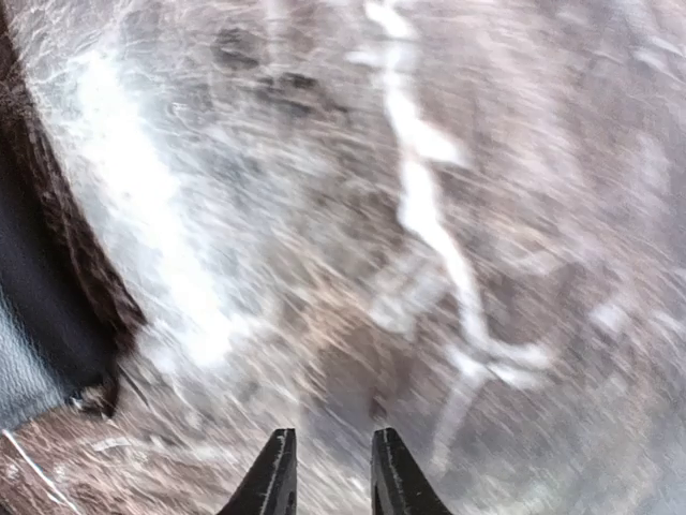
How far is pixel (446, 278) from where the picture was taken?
8.9 centimetres
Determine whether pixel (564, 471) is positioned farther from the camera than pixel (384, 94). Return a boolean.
true
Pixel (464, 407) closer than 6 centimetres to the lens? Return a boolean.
false
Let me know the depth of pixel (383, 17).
7.2 centimetres
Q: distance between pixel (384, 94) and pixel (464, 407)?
9.0 centimetres
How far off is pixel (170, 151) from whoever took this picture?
8.3 centimetres
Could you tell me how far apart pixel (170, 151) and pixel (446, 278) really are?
7.6 centimetres
